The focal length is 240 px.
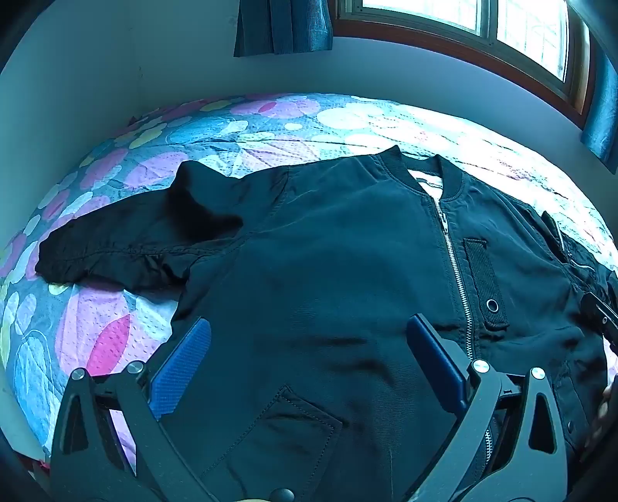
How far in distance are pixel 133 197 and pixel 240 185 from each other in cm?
18.5

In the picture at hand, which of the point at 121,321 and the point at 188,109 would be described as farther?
the point at 188,109

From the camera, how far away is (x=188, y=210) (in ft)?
0.821

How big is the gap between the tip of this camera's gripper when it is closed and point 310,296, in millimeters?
57

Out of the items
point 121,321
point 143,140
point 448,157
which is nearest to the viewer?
point 121,321

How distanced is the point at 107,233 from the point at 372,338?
1.108ft

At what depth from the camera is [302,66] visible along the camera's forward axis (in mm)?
632

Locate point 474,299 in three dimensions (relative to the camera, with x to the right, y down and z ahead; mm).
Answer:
(160, 48, 186)

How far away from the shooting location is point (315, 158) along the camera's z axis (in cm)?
36.3

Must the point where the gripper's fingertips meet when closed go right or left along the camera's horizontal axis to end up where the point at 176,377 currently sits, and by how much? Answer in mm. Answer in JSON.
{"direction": "left", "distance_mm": 50}

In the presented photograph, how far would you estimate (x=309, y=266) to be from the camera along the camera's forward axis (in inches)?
8.10

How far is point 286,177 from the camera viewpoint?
0.305m

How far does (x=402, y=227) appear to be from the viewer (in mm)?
246

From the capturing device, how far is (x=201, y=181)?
0.863 feet

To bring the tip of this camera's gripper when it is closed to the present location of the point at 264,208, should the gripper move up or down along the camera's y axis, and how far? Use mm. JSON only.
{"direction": "up", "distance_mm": 81}

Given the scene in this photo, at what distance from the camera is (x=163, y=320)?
0.596 ft

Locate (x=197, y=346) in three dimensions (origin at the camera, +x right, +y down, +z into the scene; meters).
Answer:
(-0.050, 0.044, 0.093)

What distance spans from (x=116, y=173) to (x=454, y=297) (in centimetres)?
61.5

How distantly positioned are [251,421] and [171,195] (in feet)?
0.951

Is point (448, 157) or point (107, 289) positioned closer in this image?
point (107, 289)

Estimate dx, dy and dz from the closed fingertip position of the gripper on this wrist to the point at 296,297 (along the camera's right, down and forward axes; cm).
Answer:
(-1.0, 0.3, 5.6)

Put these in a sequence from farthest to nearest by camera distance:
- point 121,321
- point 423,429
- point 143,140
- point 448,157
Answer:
point 143,140
point 448,157
point 121,321
point 423,429

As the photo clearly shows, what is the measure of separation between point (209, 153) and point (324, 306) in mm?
359

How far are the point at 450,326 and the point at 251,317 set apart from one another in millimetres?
166

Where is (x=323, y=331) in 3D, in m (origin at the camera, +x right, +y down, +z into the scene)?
(0.011, 0.060, 0.169)

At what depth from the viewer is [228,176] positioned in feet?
1.109

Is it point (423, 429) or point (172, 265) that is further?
point (172, 265)
